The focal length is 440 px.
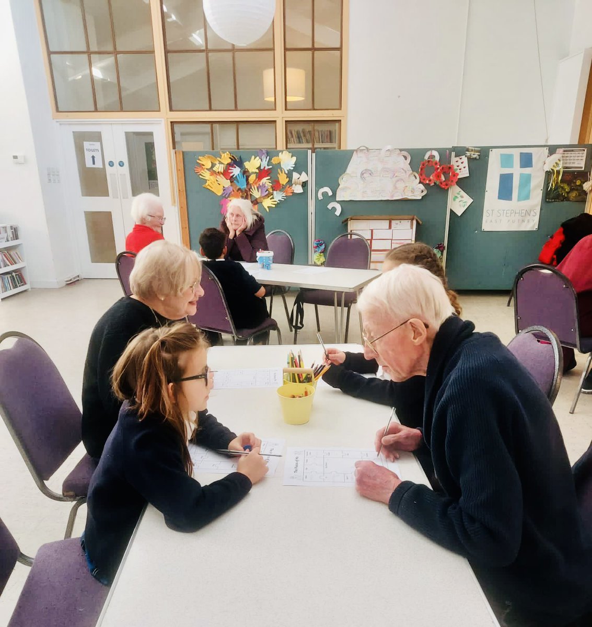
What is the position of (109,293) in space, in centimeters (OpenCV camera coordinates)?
(-241, -25, 562)

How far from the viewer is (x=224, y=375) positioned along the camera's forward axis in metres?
1.53

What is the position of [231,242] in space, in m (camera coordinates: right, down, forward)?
(-0.57, -0.62, 3.83)

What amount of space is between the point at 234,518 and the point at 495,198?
17.0 ft

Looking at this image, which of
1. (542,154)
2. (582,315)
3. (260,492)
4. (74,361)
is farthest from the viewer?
(542,154)

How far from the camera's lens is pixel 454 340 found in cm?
92

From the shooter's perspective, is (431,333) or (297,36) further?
(297,36)

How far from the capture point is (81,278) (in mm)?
6520

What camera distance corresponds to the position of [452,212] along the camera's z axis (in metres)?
5.21

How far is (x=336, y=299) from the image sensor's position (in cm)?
346

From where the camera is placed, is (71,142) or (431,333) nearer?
(431,333)

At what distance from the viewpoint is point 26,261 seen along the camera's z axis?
592 centimetres

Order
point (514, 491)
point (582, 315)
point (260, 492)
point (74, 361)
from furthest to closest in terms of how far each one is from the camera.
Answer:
1. point (74, 361)
2. point (582, 315)
3. point (260, 492)
4. point (514, 491)

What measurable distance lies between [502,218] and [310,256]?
2.32 metres

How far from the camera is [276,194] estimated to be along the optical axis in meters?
5.27

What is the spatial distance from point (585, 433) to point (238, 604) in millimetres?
2484

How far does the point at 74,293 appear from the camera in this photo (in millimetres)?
5656

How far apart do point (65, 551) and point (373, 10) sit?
6427 millimetres

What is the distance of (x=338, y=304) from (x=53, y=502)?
267 centimetres

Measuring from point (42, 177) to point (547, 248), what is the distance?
614cm

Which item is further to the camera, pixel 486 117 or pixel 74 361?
pixel 486 117

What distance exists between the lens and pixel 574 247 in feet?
8.87

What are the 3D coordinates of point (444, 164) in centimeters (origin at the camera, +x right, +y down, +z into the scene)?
(172, -172, 503)
